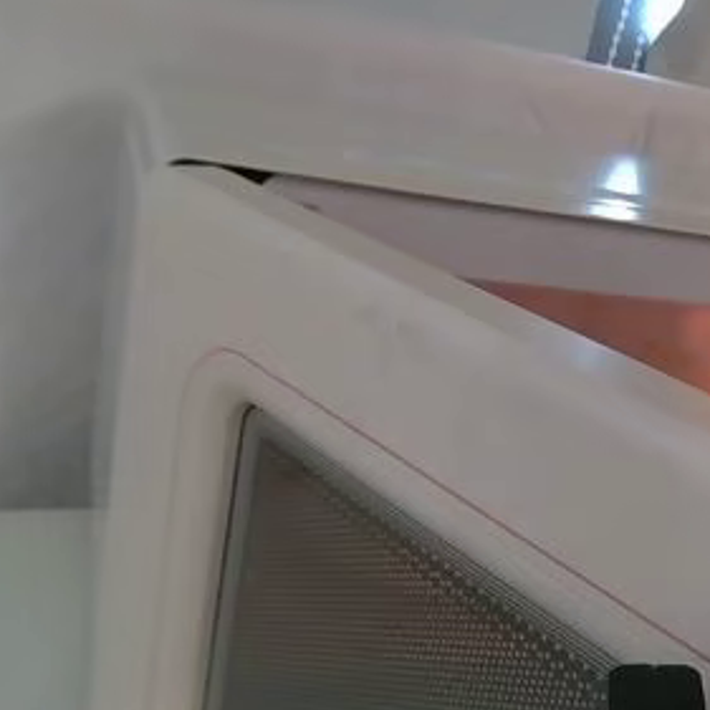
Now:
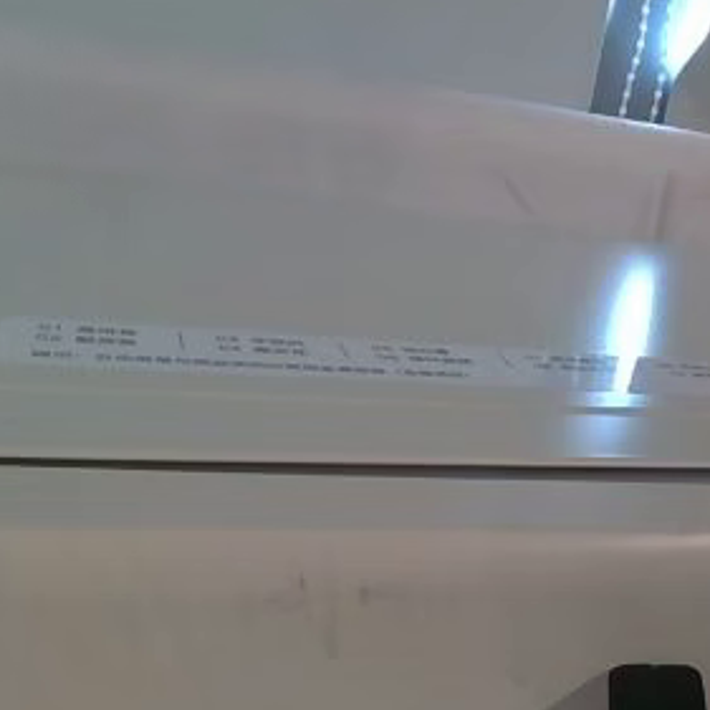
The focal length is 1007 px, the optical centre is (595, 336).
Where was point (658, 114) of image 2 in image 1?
[638, 68]
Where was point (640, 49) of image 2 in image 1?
[624, 16]
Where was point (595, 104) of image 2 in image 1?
[589, 57]
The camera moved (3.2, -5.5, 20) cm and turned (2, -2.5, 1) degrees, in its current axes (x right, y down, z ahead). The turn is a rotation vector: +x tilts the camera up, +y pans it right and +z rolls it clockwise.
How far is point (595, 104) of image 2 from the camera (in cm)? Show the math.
Match in image 1: (589, 57)
Lens distortion: small
Without the rotation = (589, 57) rotated by (-2, 2.5, -1) degrees = (628, 94)
Disparity in x = 628 - 595 = 33 px
Pixels from centre = 628 - 595 = 33 px
Depth = (focal length × move right - pixels from centre × move ahead) / disparity = (1007 × 3.2 - 33 × 20) / 33 = (3222.4 - 660) / 33 = 2562.4 / 33 = 77.6 cm
